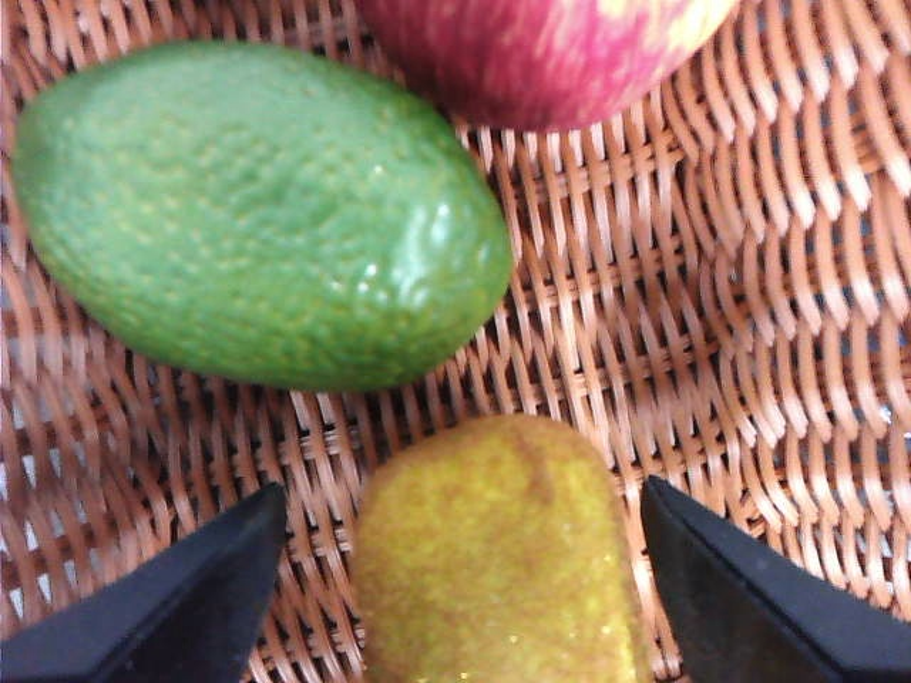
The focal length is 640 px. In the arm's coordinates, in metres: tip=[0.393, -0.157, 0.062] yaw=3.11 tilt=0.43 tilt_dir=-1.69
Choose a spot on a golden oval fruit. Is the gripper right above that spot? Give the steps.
Golden oval fruit: pixel (491, 555)
Spot straight below the gripper: (471, 497)
Error right in the picture ≈ 0.002 m
Error up in the picture ≈ -0.006 m
Picture right, in the arm's axes = (cos(yaw), sin(yaw)) = (cos(3.11), sin(3.11)) = (-1.000, 0.032)
Picture up, in the arm's axes = (-sin(yaw), cos(yaw)) = (-0.032, -1.000)
Move = error right · picture right + error up · picture up = 0.002 · (-1.000, 0.032) + (-0.006) · (-0.032, -1.000) = (-0.002, 0.006) m
Goal = tip + move = (0.393, -0.157) + (-0.002, 0.006) = (0.391, -0.151) m
Length of the move = √((-0.002)² + 0.006²) = 0.006 m
Lined up (within 0.02 m)? 0.006 < 0.02, so yes
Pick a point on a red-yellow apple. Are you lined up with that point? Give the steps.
Red-yellow apple: pixel (541, 50)
Spot straight below the gripper: (471, 497)
Error right in the picture ≈ 0.010 m
Error up in the picture ≈ 0.070 m
Picture right, in the arm's axes = (cos(yaw), sin(yaw)) = (cos(3.11), sin(3.11)) = (-1.000, 0.032)
Picture up, in the arm's axes = (-sin(yaw), cos(yaw)) = (-0.032, -1.000)
Move = error right · picture right + error up · picture up = 0.010 · (-1.000, 0.032) + 0.070 · (-0.032, -1.000) = (-0.012, -0.070) m
Goal = tip + move = (0.393, -0.157) + (-0.012, -0.070) = (0.381, -0.227) m
Length of the move = √((-0.012)² + (-0.070)²) = 0.071 m
Lined up (within 0.02 m)? 0.071 ≥ 0.02, so no
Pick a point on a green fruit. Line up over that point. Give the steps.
Green fruit: pixel (262, 214)
Spot straight below the gripper: (471, 497)
Error right in the picture ≈ -0.031 m
Error up in the picture ≈ 0.046 m
Picture right, in the arm's axes = (cos(yaw), sin(yaw)) = (cos(3.11), sin(3.11)) = (-1.000, 0.032)
Picture up, in the arm's axes = (-sin(yaw), cos(yaw)) = (-0.032, -1.000)
Move = error right · picture right + error up · picture up = -0.031 · (-1.000, 0.032) + 0.046 · (-0.032, -1.000) = (0.030, -0.047) m
Goal = tip + move = (0.393, -0.157) + (0.030, -0.047) = (0.423, -0.204) m
Length of the move = √(0.030² + (-0.047)²) = 0.056 m
Lined up to begin with (within 0.02 m)? 0.056 ≥ 0.02, so no
